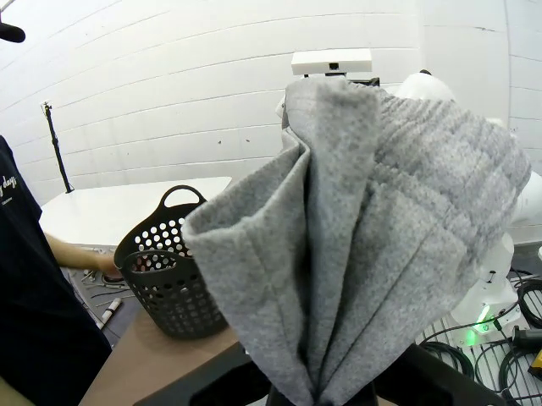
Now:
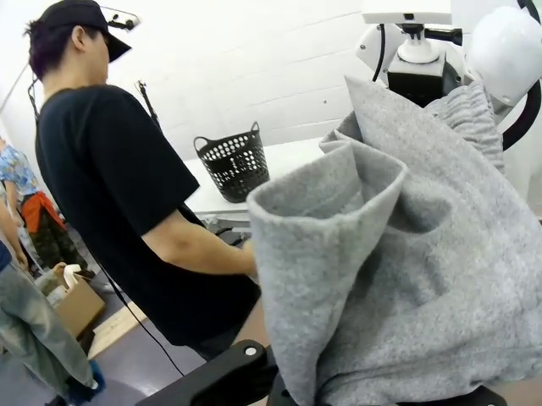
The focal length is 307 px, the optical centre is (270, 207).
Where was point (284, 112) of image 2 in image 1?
[179, 149]
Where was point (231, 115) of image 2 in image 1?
[128, 148]
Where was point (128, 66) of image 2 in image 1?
[40, 85]
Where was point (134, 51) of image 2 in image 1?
[48, 71]
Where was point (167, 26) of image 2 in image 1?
[81, 50]
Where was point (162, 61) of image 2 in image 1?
[71, 85]
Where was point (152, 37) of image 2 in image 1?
[67, 60]
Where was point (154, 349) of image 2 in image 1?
hidden
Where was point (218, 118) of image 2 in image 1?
[116, 150]
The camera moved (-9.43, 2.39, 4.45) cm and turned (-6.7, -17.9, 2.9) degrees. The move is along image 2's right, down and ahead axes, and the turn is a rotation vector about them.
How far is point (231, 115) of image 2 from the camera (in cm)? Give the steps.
In image 1: (128, 148)
Lens distortion: too large to triangulate
Depth ≈ 192.6 cm
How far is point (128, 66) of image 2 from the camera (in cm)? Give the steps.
In image 1: (40, 85)
Lens distortion: too large to triangulate
Depth ≈ 202.8 cm
